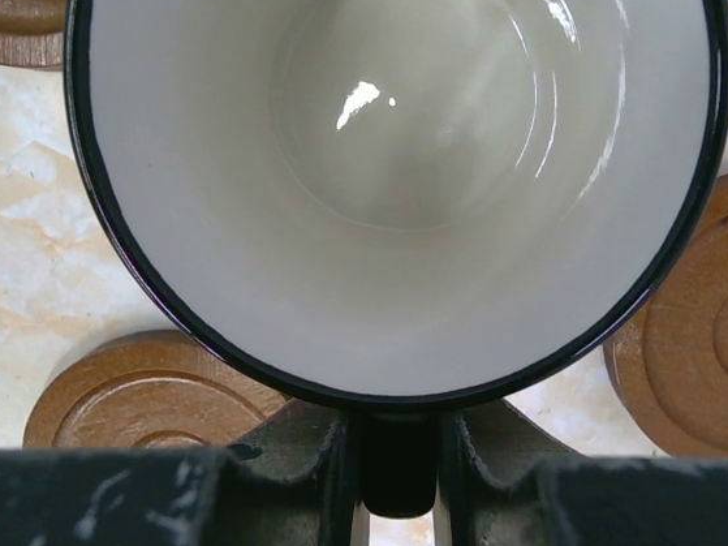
(1) Find the distance between the white mug near (397, 129) and the camera. (Unit: centimetres) A rough figure will do. Don't use digits.
Solution: fourteen centimetres
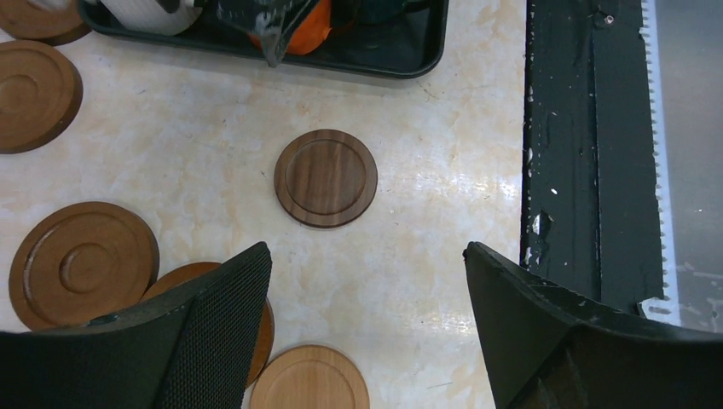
(2) Find the distance between the brown coaster near (325, 178) and the camera. (Unit: centimetres) A rough figure will do. Don't use digits.
Solution: thirty-two centimetres
